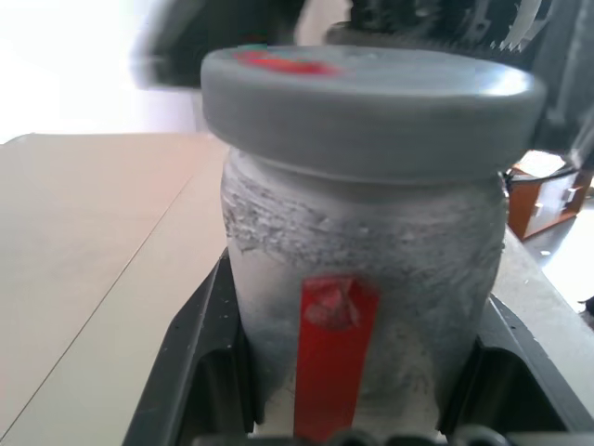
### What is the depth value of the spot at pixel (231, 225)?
0.059 m

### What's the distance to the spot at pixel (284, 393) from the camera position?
0.063 m

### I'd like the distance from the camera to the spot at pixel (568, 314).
0.276 m

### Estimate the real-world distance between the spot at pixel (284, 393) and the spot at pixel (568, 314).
0.302 m

